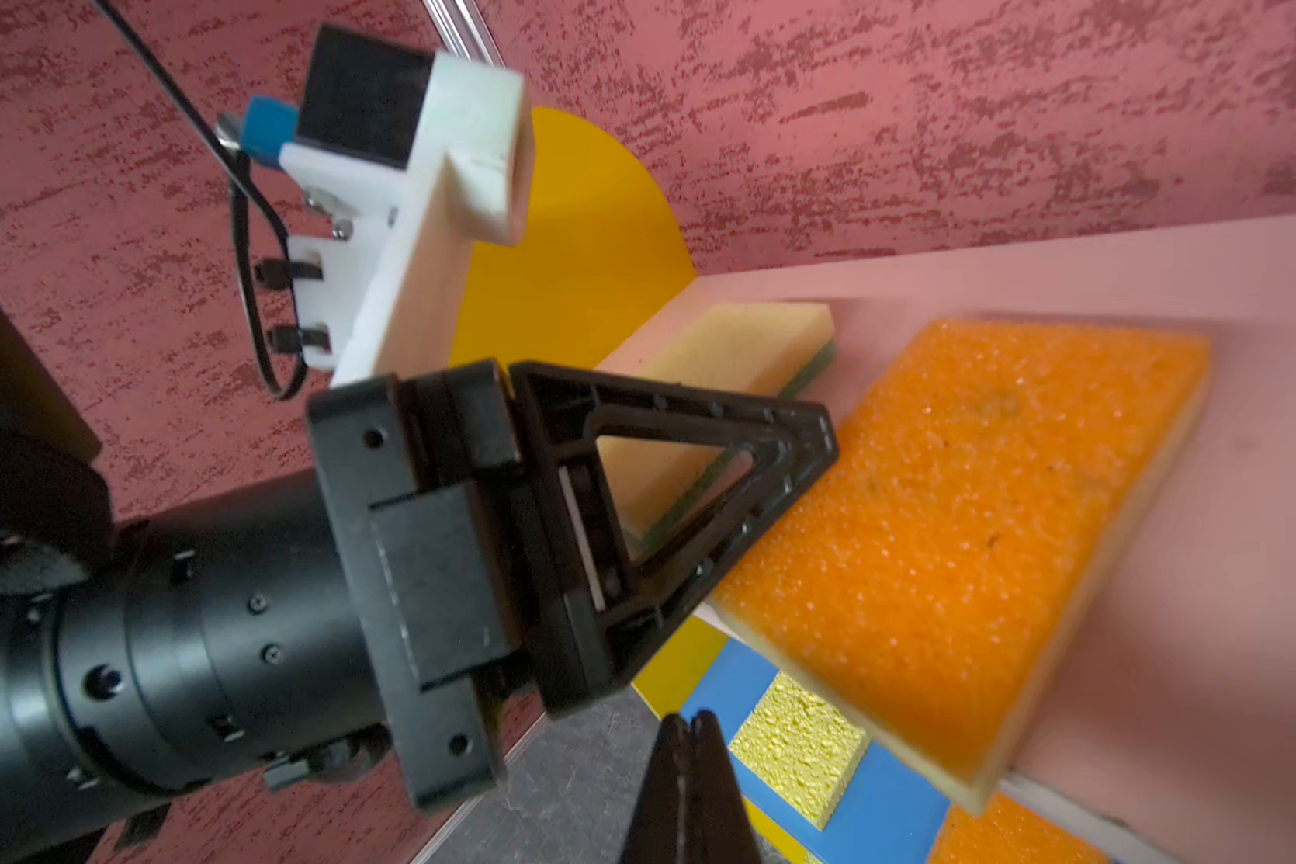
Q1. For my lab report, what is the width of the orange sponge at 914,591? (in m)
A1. 0.069 m

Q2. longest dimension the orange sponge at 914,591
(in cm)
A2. 11.3 cm

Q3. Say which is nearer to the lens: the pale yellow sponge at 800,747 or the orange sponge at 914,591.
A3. The orange sponge

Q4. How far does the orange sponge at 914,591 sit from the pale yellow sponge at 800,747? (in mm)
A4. 293 mm

